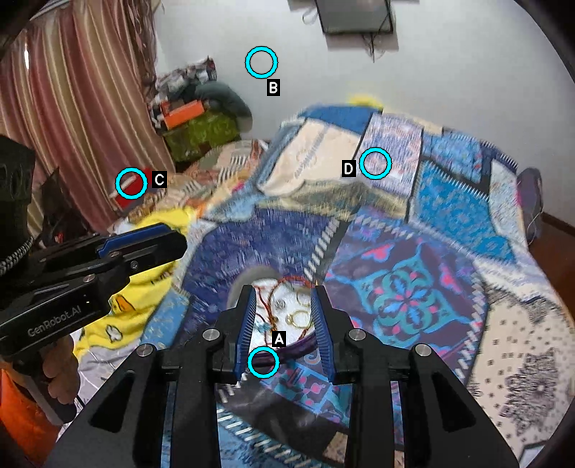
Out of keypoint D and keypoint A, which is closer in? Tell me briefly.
Should be keypoint A.
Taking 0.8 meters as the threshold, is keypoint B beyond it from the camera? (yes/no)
yes
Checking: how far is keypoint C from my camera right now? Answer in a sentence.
It's about 0.974 meters away.
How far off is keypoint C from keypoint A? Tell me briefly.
Roughly 1.188 meters in a straight line.
